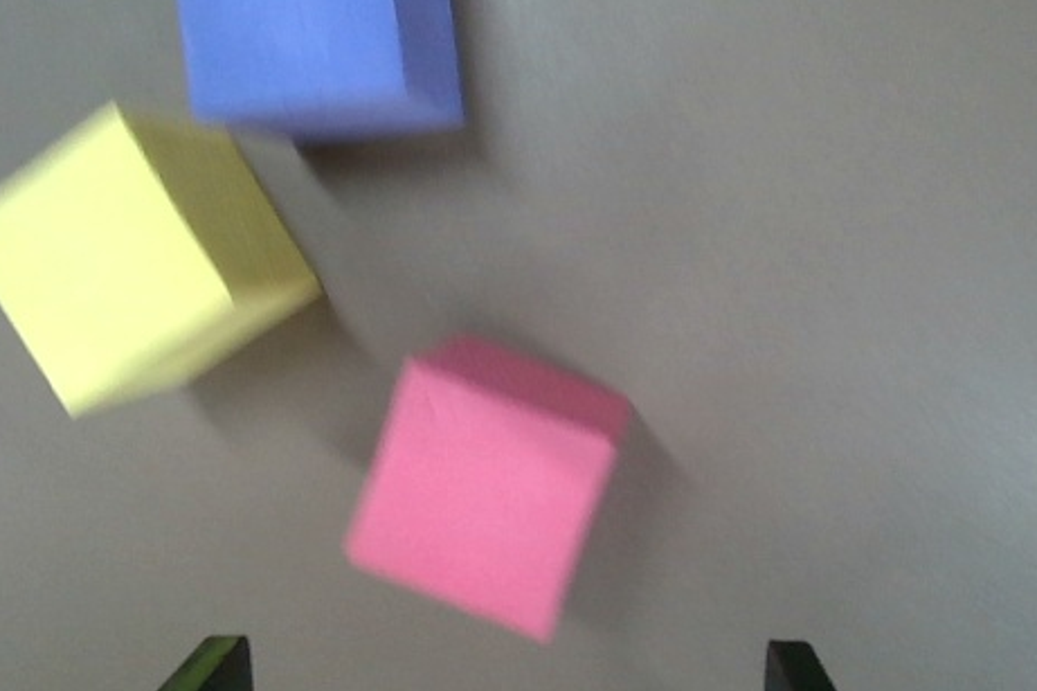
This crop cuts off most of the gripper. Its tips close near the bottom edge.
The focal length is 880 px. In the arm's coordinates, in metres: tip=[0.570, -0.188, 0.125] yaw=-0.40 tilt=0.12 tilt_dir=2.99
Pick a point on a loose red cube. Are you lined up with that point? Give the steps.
Loose red cube: pixel (491, 487)
Where the gripper would land: (555, 557)
Gap right in the image ≈ -0.017 m
Gap up in the image ≈ 0.020 m
Image right, in the arm's axes = (cos(yaw), sin(yaw)) = (cos(-0.40), sin(-0.40)) = (0.921, -0.389)
Image up, in the arm's axes = (-sin(yaw), cos(yaw)) = (0.389, 0.921)
Move = gap right × image right + gap up × image up = -0.017 × (0.921, -0.389) + 0.020 × (0.389, 0.921) = (-0.008, 0.025) m
New position = tip + move = (0.570, -0.188) + (-0.008, 0.025) = (0.562, -0.163) m
Distance to move = √((-0.008)² + 0.025²) = 0.026 m
Lined up (within 0.02 m)? 0.026 ≥ 0.02, so no
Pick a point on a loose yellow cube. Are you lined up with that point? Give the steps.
Loose yellow cube: pixel (131, 255)
Where the gripper would land: (555, 557)
Gap right in the image ≈ -0.114 m
Gap up in the image ≈ 0.084 m
Image right, in the arm's axes = (cos(yaw), sin(yaw)) = (cos(-0.40), sin(-0.40)) = (0.921, -0.389)
Image up, in the arm's axes = (-sin(yaw), cos(yaw)) = (0.389, 0.921)
Move = gap right × image right + gap up × image up = -0.114 × (0.921, -0.389) + 0.084 × (0.389, 0.921) = (-0.072, 0.122) m
New position = tip + move = (0.570, -0.188) + (-0.072, 0.122) = (0.498, -0.066) m
Distance to move = √((-0.072)² + 0.122²) = 0.142 m
Lined up (within 0.02 m)? 0.142 ≥ 0.02, so no
